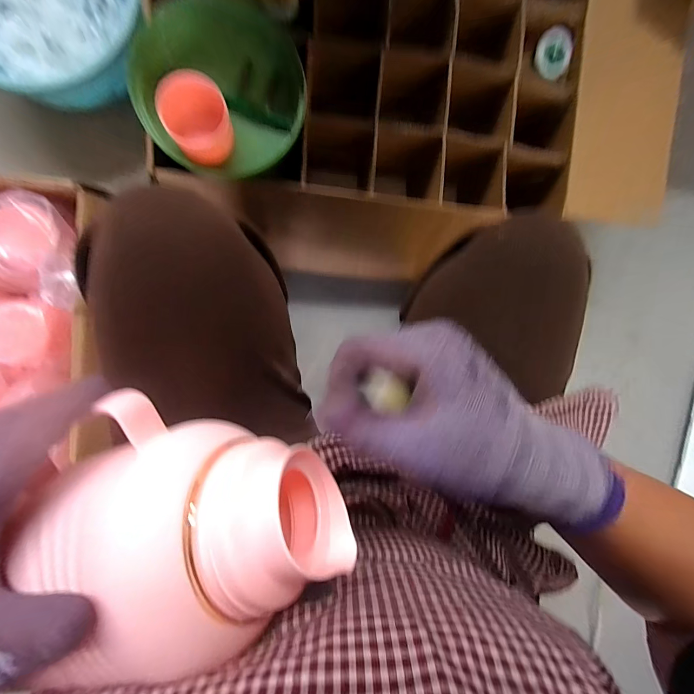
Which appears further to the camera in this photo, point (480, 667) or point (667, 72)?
point (667, 72)

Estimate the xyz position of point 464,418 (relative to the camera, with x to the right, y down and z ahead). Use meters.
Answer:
(0.052, 0.032, 0.147)

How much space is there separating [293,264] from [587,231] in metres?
0.680

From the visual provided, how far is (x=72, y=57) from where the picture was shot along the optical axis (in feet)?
1.887

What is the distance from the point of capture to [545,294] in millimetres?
265

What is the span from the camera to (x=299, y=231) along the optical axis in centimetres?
58.9

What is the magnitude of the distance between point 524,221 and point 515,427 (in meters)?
0.189

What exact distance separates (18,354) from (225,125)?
0.414 m

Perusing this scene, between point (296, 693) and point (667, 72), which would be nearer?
point (296, 693)

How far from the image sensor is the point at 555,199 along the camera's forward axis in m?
0.567

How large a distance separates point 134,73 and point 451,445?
584 millimetres

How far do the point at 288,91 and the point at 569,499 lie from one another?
1.908 feet

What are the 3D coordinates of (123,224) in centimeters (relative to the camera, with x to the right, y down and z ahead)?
(-15.4, -8.5, 22.6)

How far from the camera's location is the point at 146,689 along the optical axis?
0.452 feet

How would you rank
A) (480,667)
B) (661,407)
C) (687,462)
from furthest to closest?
(687,462)
(661,407)
(480,667)

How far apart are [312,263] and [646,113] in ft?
2.272

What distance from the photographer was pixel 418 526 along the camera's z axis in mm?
296

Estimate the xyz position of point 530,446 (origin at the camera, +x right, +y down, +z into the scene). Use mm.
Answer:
(86, 47, 153)

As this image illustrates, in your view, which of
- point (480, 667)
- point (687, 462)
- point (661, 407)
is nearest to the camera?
point (480, 667)

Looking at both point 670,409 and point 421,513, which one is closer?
point 421,513

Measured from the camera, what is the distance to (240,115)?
483 millimetres

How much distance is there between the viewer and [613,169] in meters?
0.693

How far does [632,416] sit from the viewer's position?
31.10 inches
